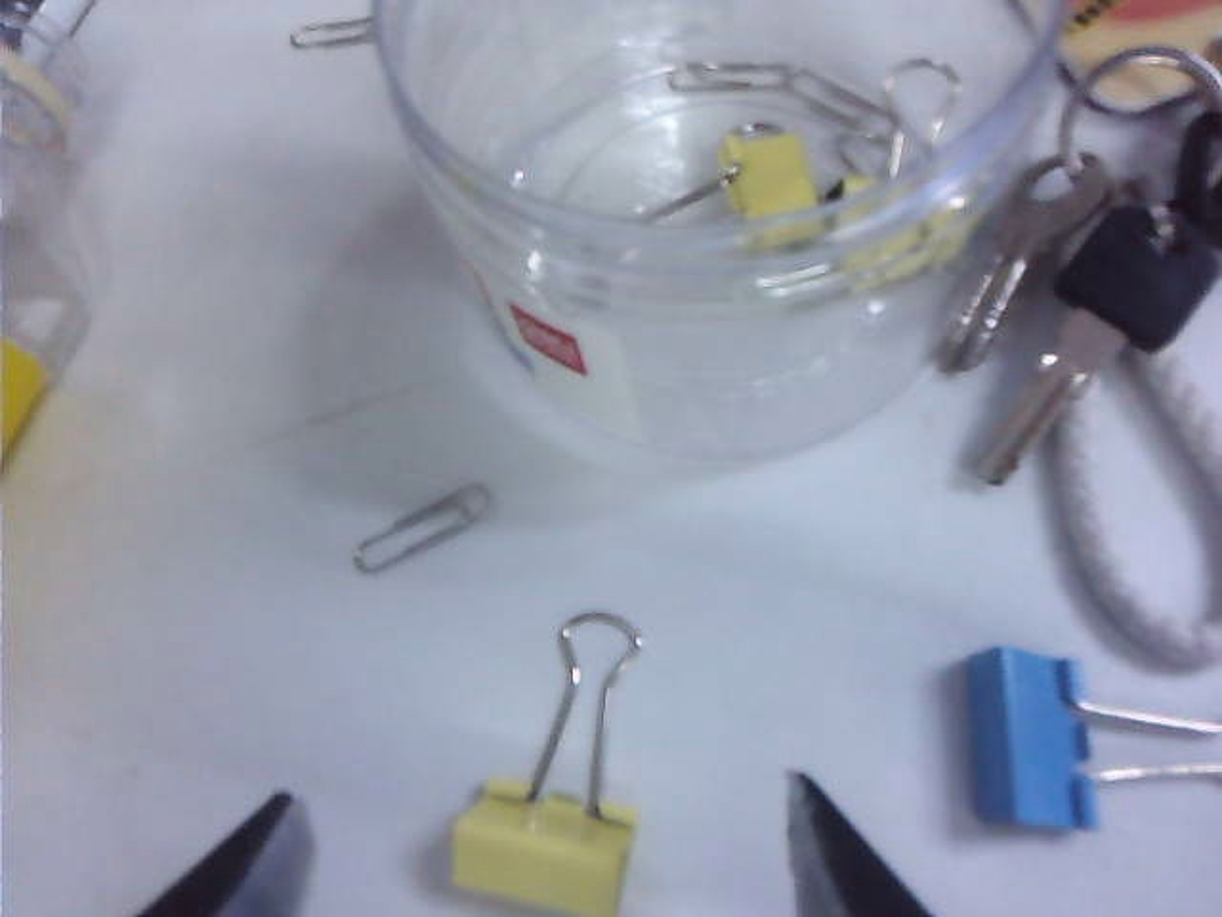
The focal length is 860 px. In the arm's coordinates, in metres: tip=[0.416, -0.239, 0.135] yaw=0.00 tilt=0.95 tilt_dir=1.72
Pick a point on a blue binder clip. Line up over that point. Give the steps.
Blue binder clip: at (1032, 736)
Going straight down, the gripper lands at: (623, 825)
Error right in the image ≈ 0.063 m
Error up in the image ≈ 0.014 m
Image right, in the arm's axes = (cos(yaw), sin(yaw)) = (cos(0.00), sin(0.00)) = (1.000, 0.000)
Image up, in the arm's axes = (-sin(yaw), cos(yaw)) = (0.000, 1.000)
Move = error right × image right + error up × image up = 0.063 × (1.000, 0.000) + 0.014 × (0.000, 1.000) = (0.063, 0.014) m
Target = tip + move = (0.416, -0.239) + (0.063, 0.014) = (0.479, -0.225) m
Length of the move = √(0.063² + 0.014²) = 0.065 m
Lined up before the move (within 0.02 m)? 0.065 ≥ 0.02, so no
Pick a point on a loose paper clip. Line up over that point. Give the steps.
Loose paper clip: at (421, 528)
Going straight down, the gripper lands at: (623, 825)
Error right in the image ≈ -0.040 m
Error up in the image ≈ 0.052 m
Image right, in the arm's axes = (cos(yaw), sin(yaw)) = (cos(0.00), sin(0.00)) = (1.000, 0.000)
Image up, in the arm's axes = (-sin(yaw), cos(yaw)) = (0.000, 1.000)
Move = error right × image right + error up × image up = -0.040 × (1.000, 0.000) + 0.052 × (0.000, 1.000) = (-0.040, 0.052) m
Target = tip + move = (0.416, -0.239) + (-0.040, 0.052) = (0.376, -0.187) m
Length of the move = √((-0.040)² + 0.052²) = 0.066 m
Lined up before the move (within 0.02 m)? 0.066 ≥ 0.02, so no
